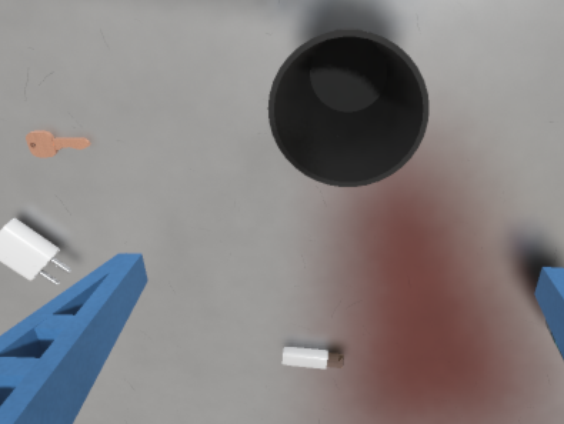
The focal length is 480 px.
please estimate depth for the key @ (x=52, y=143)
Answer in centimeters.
37.1 cm
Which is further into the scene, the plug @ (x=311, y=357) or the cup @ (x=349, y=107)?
the plug
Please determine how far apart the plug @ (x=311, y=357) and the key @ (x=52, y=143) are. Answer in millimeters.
273 mm
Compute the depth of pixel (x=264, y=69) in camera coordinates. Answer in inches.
12.9 in
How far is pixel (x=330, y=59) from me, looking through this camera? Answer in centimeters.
31.4 cm
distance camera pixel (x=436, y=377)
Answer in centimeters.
44.6 cm
